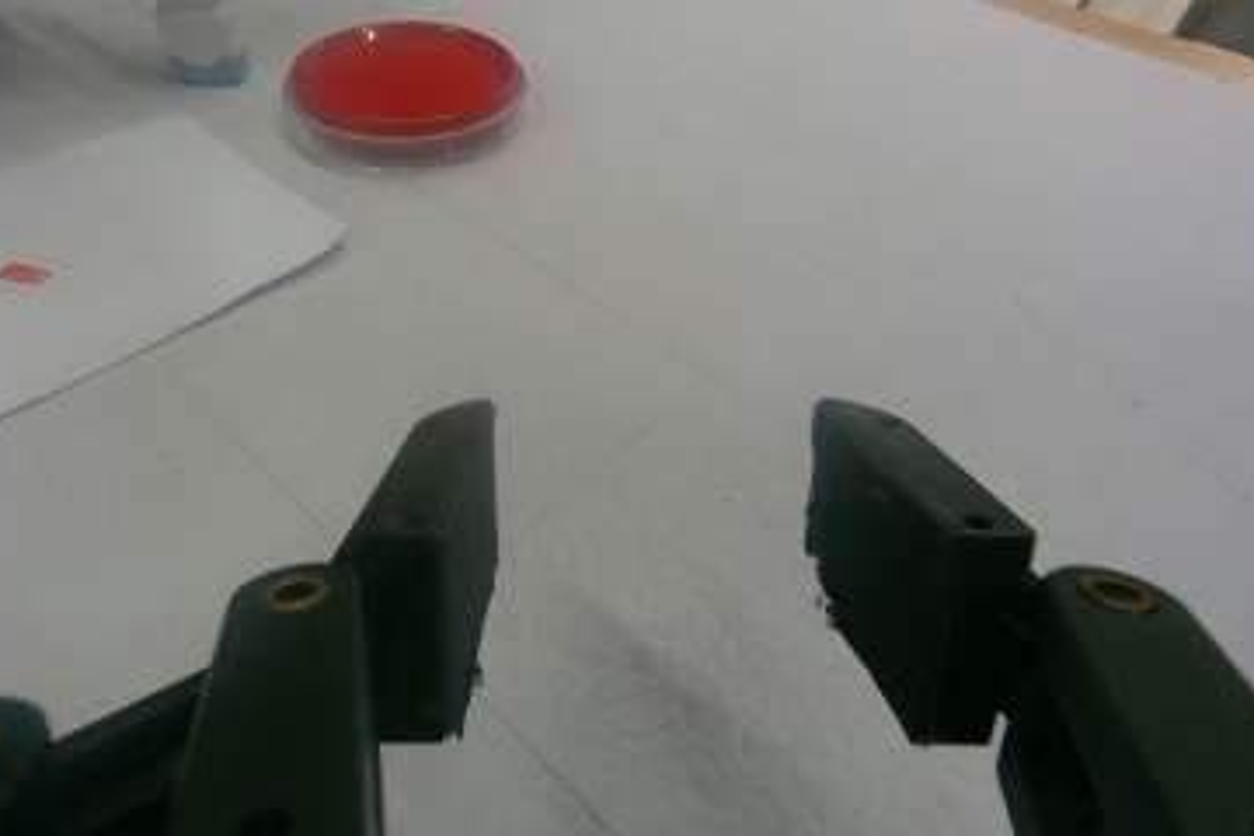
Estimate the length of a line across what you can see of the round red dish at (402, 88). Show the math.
True size ≈ 7.5 cm
Edge pixels: (287, 88), (520, 88)
Size in pixels = 520 − 287 = 233 px
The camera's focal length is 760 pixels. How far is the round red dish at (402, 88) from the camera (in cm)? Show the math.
Depth = focal length × true size / size in pixels = 760 × 7.5 / 233 = 24.5 cm
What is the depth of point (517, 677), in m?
0.14
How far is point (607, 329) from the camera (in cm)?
19.6
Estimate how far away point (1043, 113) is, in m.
0.29
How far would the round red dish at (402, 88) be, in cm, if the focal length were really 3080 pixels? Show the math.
Depth = focal length × true size / size in pixels = 3080 × 7.5 / 233 = 99.1 cm
